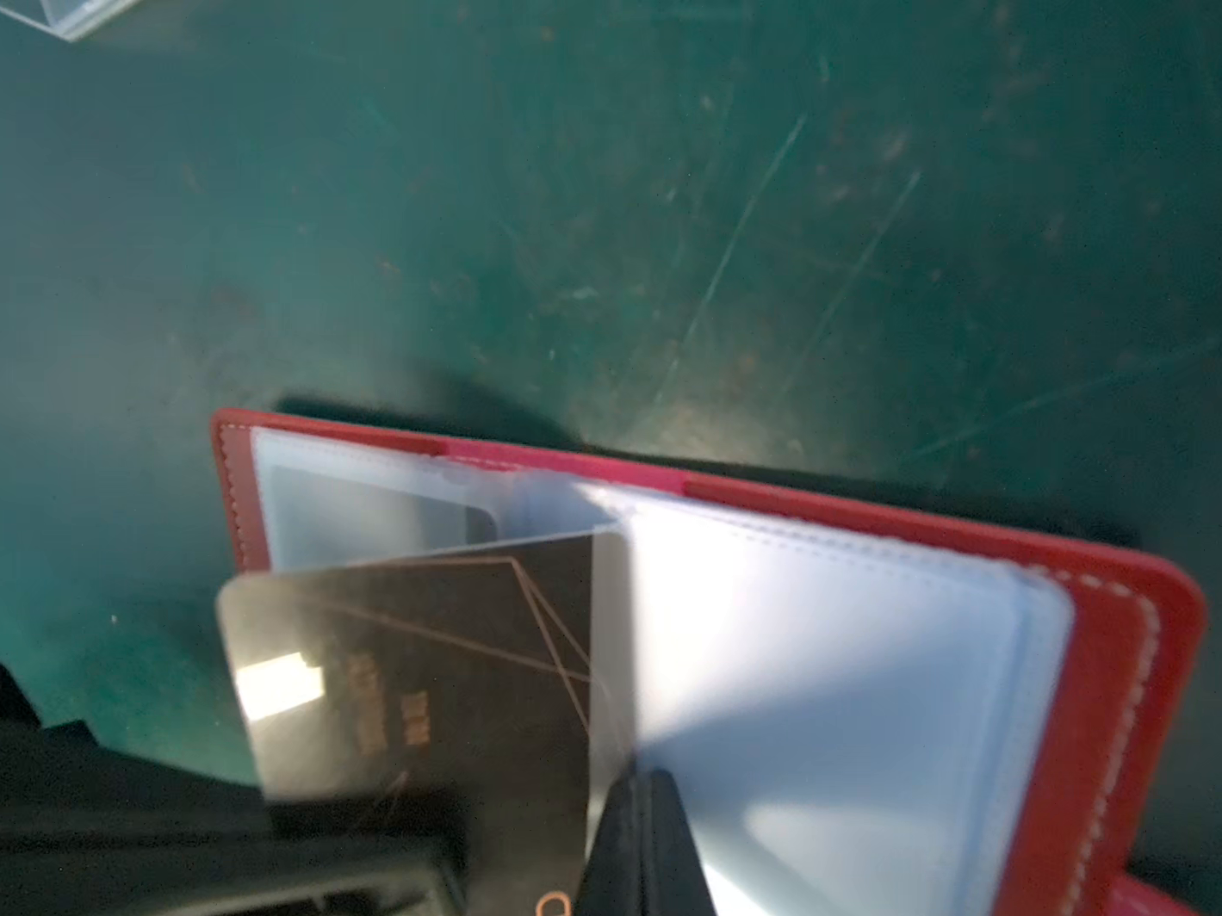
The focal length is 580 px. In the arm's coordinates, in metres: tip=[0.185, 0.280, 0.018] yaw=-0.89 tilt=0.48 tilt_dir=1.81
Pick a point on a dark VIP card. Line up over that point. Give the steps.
Dark VIP card: pixel (412, 669)
Going straight down, the gripper lands at: (652, 778)
Error right in the image ≈ -0.027 m
Error up in the image ≈ 0.028 m
Image right, in the arm's axes = (cos(yaw), sin(yaw)) = (cos(-0.89), sin(-0.89)) = (0.629, -0.777)
Image up, in the arm's axes = (-sin(yaw), cos(yaw)) = (0.777, 0.629)
Move = error right * image right + error up * image up = -0.027 * (0.629, -0.777) + 0.028 * (0.777, 0.629) = (0.005, 0.039) m
Goal = tip + move = (0.185, 0.280) + (0.005, 0.039) = (0.190, 0.319) m
Distance to move = sqrt(0.005^2 + 0.039^2) = 0.039 m
Lined up before the move (within 0.02 m)? 0.039 >= 0.02, so no
